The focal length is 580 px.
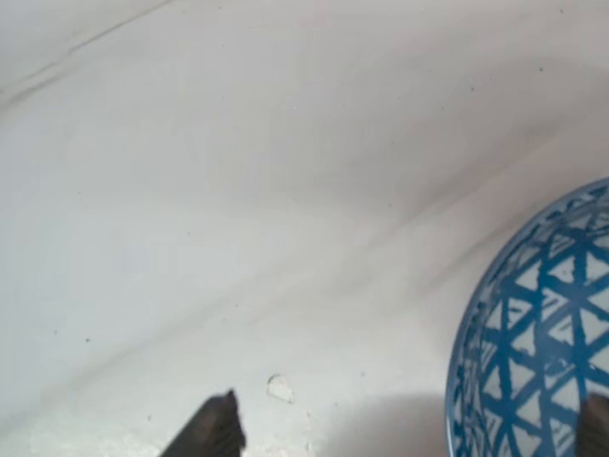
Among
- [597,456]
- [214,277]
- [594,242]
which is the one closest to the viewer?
[597,456]

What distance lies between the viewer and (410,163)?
0.202 m

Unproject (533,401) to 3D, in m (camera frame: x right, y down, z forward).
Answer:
(0.079, 0.054, 0.199)

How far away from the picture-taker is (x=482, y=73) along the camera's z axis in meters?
0.195

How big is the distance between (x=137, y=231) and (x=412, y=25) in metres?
0.118

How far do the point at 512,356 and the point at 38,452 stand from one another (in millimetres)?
162

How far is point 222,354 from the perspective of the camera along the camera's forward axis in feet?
0.713

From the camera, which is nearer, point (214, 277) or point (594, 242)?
point (594, 242)

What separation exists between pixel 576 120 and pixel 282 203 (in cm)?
11.1

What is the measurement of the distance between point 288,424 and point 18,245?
10.9 centimetres

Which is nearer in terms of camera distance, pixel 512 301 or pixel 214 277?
pixel 512 301

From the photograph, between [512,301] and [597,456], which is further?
[512,301]

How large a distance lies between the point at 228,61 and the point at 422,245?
93mm

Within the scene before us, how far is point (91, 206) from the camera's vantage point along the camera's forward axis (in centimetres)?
21.6

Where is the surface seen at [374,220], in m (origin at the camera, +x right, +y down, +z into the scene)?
(0.026, -0.003, 0.206)

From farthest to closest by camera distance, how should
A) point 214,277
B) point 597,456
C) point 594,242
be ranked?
point 214,277, point 594,242, point 597,456

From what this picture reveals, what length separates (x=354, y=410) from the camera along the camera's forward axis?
8.50 inches

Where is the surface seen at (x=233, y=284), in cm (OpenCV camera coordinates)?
(-2.3, 1.6, 21.4)

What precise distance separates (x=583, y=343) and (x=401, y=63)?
0.371ft

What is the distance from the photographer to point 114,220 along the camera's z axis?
0.215m

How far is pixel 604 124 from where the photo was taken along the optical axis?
0.194 metres

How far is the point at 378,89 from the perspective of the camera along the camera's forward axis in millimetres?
200

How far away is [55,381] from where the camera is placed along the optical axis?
0.735 ft
